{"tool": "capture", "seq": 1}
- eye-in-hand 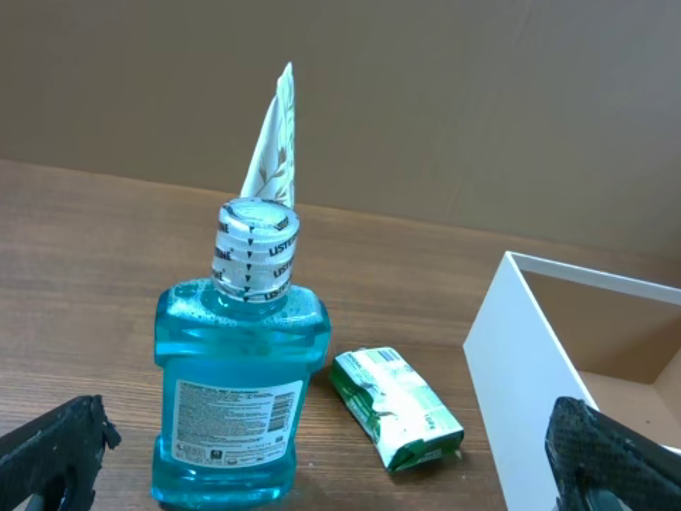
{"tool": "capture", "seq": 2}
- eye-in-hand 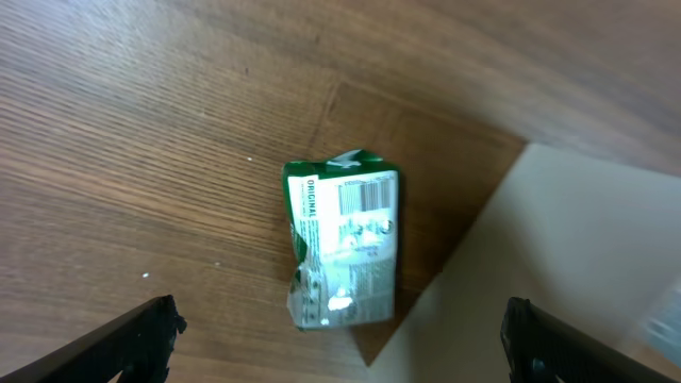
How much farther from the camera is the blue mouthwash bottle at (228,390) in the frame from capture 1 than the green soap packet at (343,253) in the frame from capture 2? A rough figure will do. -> 1 inch
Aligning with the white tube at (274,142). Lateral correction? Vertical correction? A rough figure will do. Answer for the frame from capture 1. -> left 1 inch; up 1 inch
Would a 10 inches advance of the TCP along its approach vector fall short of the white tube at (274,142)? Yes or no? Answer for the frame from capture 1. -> no
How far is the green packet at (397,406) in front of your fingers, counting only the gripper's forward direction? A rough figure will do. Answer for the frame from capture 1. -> 6 inches
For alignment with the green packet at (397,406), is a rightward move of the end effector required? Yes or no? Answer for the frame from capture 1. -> yes
